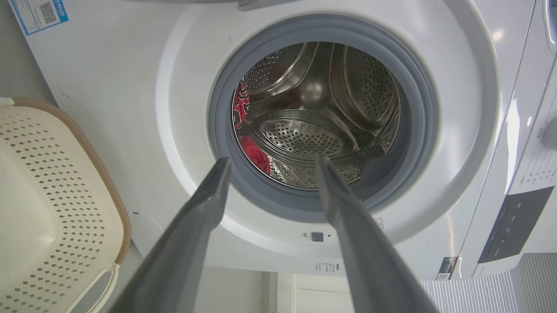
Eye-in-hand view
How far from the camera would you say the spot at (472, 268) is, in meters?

About 0.382 m from the camera.

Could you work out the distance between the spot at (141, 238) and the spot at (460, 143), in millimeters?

~672 mm

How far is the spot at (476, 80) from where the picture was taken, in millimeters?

Roughly 266 mm from the viewpoint.

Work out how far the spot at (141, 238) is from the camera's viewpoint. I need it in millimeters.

Approximately 520 mm.

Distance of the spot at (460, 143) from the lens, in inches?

11.9 in, roughly.

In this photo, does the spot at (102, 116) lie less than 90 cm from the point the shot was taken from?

Yep

